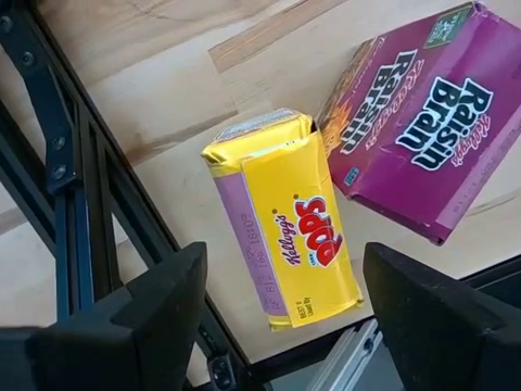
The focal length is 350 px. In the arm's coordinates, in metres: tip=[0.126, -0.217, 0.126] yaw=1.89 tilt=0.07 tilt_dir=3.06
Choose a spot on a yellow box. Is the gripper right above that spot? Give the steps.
Yellow box: pixel (282, 235)
Where the gripper would land: (284, 234)
Error right in the picture ≈ -0.001 m
Error up in the picture ≈ -0.001 m
Picture right, in the arm's axes = (cos(yaw), sin(yaw)) = (cos(1.89), sin(1.89)) = (-0.314, 0.949)
Picture up, in the arm's axes = (-sin(yaw), cos(yaw)) = (-0.949, -0.314)
Move = error right · picture right + error up · picture up = -0.001 · (-0.314, 0.949) + (-0.001) · (-0.949, -0.314) = (0.001, -0.001) m
New position = tip + move = (0.126, -0.217) + (0.001, -0.001) = (0.127, -0.218) m
Distance to move = √(0.001² + (-0.001)²) = 0.001 m
Lined up (within 0.02 m)? 0.001 < 0.02, so yes
